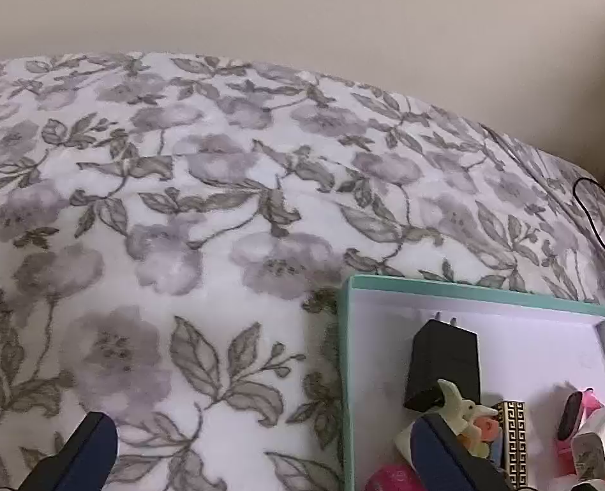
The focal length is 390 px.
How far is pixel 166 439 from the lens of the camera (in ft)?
0.594

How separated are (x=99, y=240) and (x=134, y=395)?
0.375 ft

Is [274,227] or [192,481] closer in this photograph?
[192,481]

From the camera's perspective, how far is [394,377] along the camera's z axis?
9.00 inches

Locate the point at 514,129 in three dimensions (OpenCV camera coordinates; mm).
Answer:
(319, -185, 512)

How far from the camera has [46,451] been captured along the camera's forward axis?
0.517 feet

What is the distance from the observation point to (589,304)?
0.908 ft

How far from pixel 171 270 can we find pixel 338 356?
12.0 cm

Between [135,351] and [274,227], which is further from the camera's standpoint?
[274,227]

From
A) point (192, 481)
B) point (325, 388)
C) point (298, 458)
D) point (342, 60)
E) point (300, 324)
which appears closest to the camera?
point (192, 481)

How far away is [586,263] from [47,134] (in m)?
0.569

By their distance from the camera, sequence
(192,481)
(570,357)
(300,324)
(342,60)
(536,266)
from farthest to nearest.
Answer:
(342,60), (536,266), (570,357), (300,324), (192,481)

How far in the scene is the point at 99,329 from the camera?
8.23 inches

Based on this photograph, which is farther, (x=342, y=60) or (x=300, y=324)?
(x=342, y=60)

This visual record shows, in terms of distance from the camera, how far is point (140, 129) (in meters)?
0.326

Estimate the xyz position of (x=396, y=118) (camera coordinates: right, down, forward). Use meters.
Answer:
(0.106, -0.144, 0.417)

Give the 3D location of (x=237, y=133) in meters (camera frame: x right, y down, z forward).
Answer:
(-0.056, -0.102, 0.342)

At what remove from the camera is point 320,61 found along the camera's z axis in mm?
456

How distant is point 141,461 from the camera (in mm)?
170

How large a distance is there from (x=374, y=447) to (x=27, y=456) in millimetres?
200

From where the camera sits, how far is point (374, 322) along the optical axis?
9.79 inches

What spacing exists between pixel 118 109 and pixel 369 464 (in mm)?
369

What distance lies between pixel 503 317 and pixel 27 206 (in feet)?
1.245
